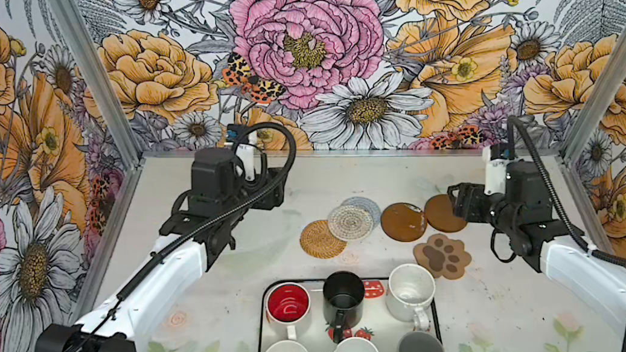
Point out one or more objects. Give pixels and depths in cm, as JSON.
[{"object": "red interior mug", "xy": [288, 303], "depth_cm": 93.1}, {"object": "black mug", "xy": [343, 292], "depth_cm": 92.1}]
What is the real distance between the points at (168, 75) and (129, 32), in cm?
12.4
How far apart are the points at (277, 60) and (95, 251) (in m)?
0.628
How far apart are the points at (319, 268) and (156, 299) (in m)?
0.535
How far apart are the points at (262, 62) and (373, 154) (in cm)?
40.9
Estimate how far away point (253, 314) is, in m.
0.962
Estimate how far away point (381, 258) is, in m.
1.042
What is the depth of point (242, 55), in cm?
106.8
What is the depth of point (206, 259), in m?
0.617
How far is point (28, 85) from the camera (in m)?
0.861
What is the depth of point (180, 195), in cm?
66.7
